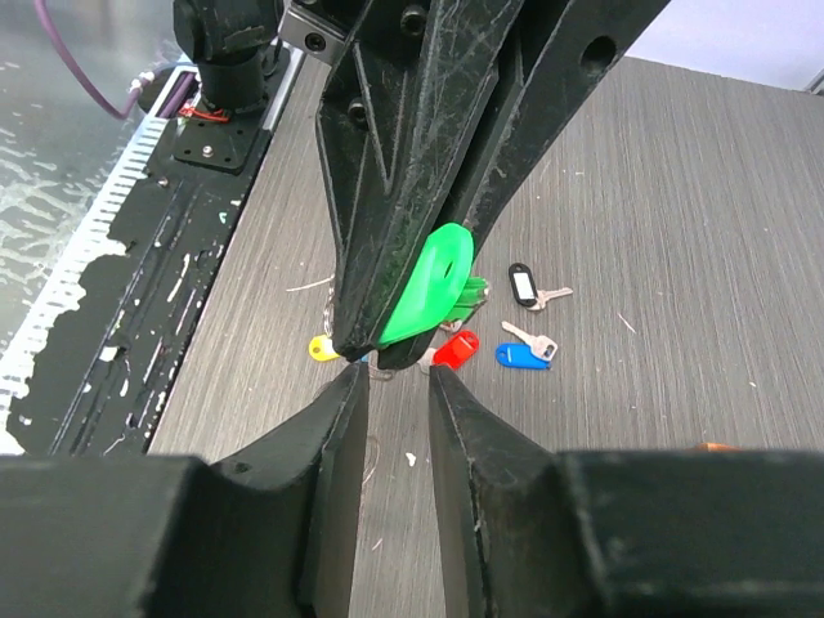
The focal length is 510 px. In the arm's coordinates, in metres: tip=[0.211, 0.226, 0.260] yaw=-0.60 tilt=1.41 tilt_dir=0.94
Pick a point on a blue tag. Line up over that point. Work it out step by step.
Blue tag: pixel (513, 354)
Spot straight below the gripper: (397, 375)
Offset right in the picture ≈ 0.135 m
Offset up in the picture ≈ 0.131 m
Picture right, in the arm's axes = (cos(yaw), sin(yaw)) = (cos(-0.60), sin(-0.60)) = (0.825, -0.565)
Picture up, in the arm's axes = (-sin(yaw), cos(yaw)) = (0.565, 0.825)
Move = offset right * picture right + offset up * picture up = 0.135 * (0.825, -0.565) + 0.131 * (0.565, 0.825) = (0.185, 0.032) m
New position = tip + move = (0.211, 0.226) + (0.185, 0.032) = (0.396, 0.258) m
Length of the move = sqrt(0.185^2 + 0.032^2) = 0.188 m
Lined up before moving (within 0.02 m)? 0.188 >= 0.02, so no
